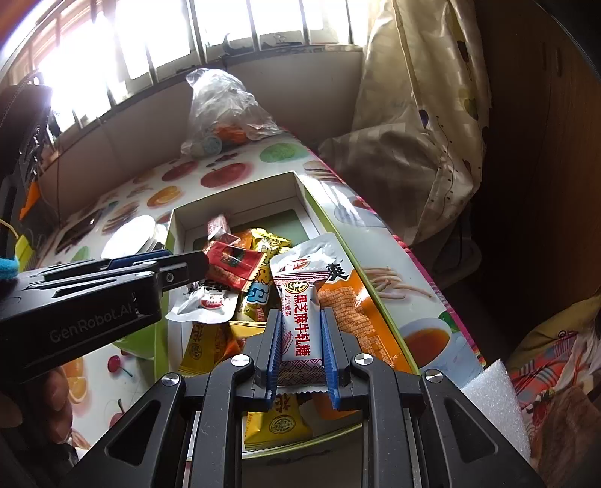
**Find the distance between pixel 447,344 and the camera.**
About 13.1 cm

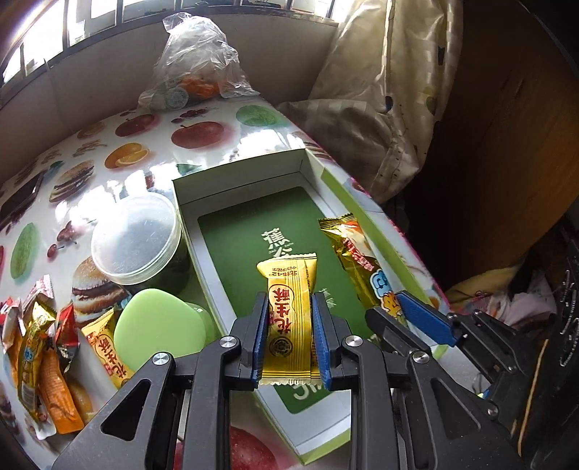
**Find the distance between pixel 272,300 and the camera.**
About 11.4 cm

